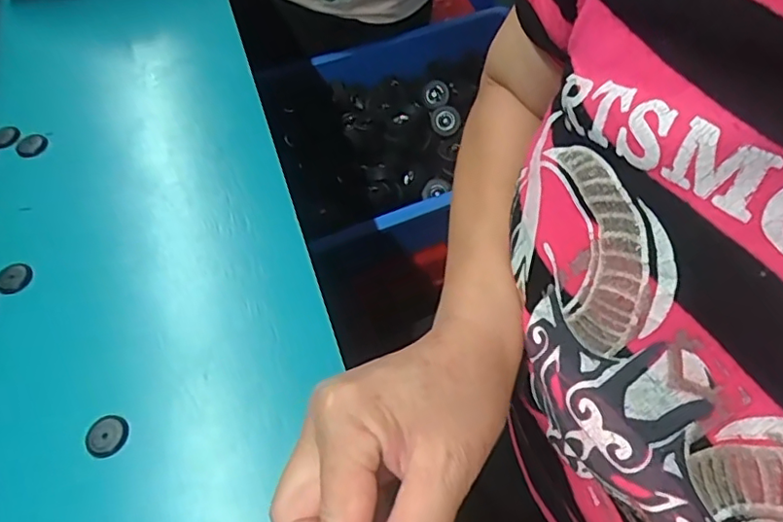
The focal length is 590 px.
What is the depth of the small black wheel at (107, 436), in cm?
31.5
